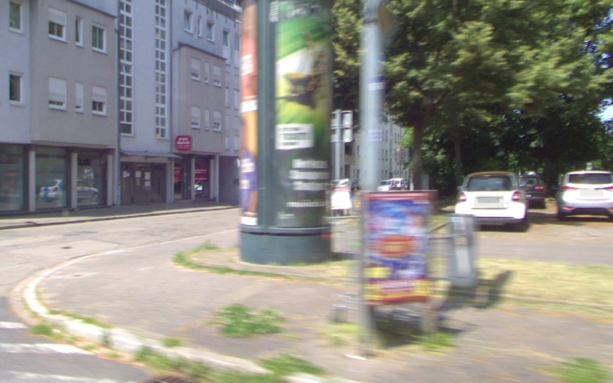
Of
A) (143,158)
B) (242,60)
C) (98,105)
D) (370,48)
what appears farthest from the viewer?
(143,158)

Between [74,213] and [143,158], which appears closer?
[74,213]

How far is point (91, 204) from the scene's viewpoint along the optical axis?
2405 centimetres

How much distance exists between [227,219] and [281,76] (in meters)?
13.4

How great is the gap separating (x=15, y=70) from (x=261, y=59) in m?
15.9

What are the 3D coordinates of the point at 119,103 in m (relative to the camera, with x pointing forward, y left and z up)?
(25.05, 9.25, 4.20)

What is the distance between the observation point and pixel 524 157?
124ft

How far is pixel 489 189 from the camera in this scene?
14.9 metres

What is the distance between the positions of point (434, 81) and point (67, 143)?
589 inches

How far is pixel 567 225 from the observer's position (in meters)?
17.0

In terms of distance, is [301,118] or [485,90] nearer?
[301,118]

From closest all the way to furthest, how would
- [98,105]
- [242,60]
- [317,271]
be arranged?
[317,271]
[242,60]
[98,105]

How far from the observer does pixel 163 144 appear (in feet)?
93.5

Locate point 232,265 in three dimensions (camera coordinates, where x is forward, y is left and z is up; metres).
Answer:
(7.95, 1.13, -1.08)

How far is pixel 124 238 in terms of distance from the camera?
14.0 meters

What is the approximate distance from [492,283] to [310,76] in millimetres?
3640

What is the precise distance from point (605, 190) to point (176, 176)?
21.1 meters

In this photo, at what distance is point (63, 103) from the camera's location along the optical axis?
837 inches

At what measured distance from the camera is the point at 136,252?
1117cm

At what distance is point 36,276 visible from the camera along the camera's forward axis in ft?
27.5

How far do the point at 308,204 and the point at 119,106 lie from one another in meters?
19.9

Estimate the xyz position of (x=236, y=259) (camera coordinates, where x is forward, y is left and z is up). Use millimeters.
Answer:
(8556, 1155, -1074)

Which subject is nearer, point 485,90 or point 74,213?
point 485,90
